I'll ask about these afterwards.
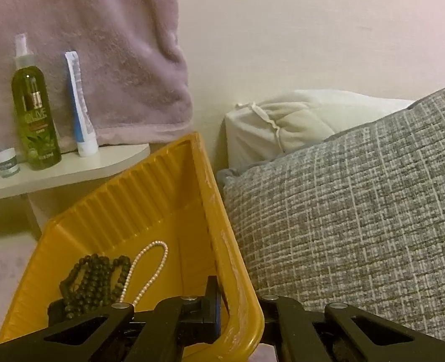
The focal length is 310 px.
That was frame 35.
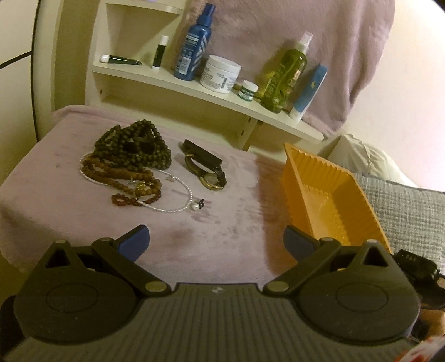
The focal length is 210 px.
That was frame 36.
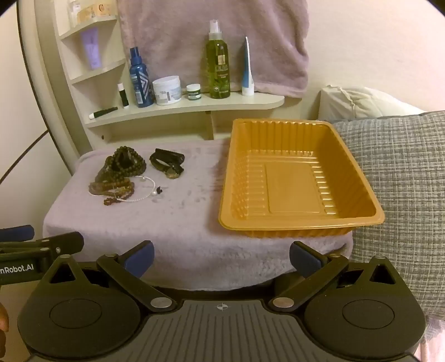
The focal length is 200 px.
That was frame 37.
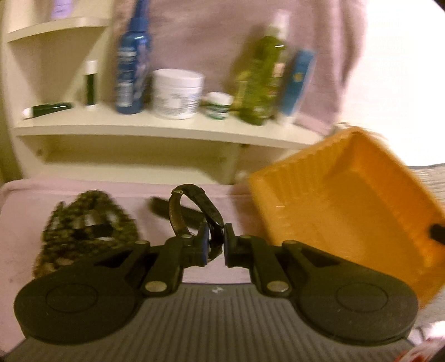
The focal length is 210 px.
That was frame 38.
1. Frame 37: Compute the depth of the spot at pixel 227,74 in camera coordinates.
About 15.5 inches.
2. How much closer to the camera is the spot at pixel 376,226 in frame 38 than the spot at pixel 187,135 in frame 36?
6.3 inches.
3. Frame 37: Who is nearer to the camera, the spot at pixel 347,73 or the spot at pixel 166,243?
The spot at pixel 166,243.
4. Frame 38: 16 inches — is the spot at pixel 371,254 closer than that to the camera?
Yes.
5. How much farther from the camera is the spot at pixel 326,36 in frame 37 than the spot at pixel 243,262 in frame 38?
10.2 inches.
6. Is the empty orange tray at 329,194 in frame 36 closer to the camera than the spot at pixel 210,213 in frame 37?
No.
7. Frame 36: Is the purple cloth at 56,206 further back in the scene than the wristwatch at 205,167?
No.
